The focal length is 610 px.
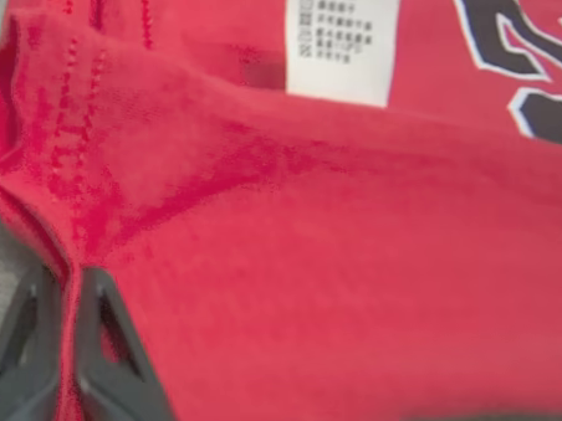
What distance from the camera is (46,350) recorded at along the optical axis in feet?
0.254

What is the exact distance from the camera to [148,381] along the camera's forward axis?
7.8 cm

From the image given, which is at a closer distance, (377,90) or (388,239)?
(388,239)

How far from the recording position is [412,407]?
118 millimetres

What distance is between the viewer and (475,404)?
0.126 m

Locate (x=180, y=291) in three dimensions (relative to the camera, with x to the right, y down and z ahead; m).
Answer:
(-0.017, 0.014, 0.106)

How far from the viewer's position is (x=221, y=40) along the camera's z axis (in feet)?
0.525

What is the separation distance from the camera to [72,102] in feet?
0.345

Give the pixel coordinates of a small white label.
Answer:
[342,20]

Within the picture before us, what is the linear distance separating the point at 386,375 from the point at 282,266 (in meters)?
0.026

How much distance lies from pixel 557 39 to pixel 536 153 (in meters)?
0.090

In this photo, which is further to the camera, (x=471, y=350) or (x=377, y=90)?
(x=377, y=90)

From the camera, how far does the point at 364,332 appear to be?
0.397 feet

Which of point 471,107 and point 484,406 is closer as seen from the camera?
point 484,406

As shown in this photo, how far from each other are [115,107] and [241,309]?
1.69 inches

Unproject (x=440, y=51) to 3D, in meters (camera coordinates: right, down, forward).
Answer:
(0.043, -0.045, 0.198)

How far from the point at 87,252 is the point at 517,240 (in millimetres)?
99

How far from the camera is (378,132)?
14.4 centimetres
